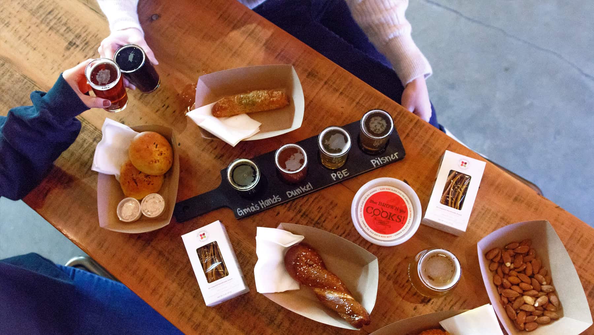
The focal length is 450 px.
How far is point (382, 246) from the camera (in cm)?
65.5
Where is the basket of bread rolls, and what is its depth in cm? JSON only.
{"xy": [141, 184], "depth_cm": 68.4}
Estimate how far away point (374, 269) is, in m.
0.620
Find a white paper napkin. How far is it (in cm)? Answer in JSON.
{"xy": [225, 124], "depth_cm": 70.6}
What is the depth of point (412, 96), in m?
0.806
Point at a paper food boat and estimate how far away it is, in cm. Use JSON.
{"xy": [341, 267], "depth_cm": 65.7}
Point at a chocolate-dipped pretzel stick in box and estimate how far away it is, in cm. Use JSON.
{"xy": [454, 193], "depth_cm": 64.9}
